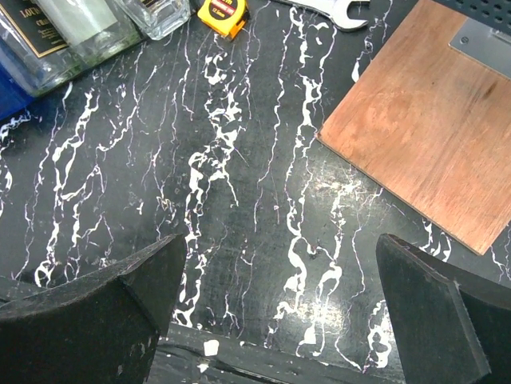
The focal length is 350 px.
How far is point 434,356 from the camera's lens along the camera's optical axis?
0.090 metres

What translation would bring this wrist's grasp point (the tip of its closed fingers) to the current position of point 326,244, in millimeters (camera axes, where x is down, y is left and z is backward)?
(39, -72, -245)

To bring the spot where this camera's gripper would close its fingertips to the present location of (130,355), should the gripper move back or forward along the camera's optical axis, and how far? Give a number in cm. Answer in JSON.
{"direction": "back", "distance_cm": 5.1}

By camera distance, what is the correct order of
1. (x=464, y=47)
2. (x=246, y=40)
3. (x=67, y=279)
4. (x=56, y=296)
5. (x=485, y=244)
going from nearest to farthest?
(x=56, y=296) → (x=485, y=244) → (x=464, y=47) → (x=246, y=40) → (x=67, y=279)

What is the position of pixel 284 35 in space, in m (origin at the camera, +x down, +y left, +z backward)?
(-0.198, -0.038, -0.441)

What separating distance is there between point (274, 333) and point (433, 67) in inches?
13.84

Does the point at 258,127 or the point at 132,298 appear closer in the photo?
the point at 132,298

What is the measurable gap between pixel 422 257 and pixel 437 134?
0.307 m

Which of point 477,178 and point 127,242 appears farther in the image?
point 127,242

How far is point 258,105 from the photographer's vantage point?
439mm

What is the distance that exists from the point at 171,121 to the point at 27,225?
26.0cm

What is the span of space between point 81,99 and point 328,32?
0.358 metres

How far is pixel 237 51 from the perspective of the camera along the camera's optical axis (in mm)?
457

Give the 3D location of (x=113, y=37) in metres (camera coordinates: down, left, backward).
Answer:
(-0.198, 0.183, -0.463)

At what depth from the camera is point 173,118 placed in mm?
472

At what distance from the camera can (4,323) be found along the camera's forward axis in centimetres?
5.5

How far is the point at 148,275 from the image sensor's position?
4.35 inches

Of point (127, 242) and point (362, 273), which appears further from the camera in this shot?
point (127, 242)

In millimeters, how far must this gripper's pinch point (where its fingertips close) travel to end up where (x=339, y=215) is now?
260

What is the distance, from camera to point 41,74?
462mm

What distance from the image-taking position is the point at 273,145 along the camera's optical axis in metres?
0.427

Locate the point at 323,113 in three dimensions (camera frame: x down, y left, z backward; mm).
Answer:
(-94, -83, -414)

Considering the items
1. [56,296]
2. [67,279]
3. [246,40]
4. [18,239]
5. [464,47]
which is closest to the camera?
[56,296]

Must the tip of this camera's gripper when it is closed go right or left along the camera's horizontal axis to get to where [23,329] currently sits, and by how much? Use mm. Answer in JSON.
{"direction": "left", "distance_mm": 49}

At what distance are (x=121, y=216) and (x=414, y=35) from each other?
427 mm

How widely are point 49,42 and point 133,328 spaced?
47.4cm

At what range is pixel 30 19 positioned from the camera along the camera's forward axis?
1.441 ft
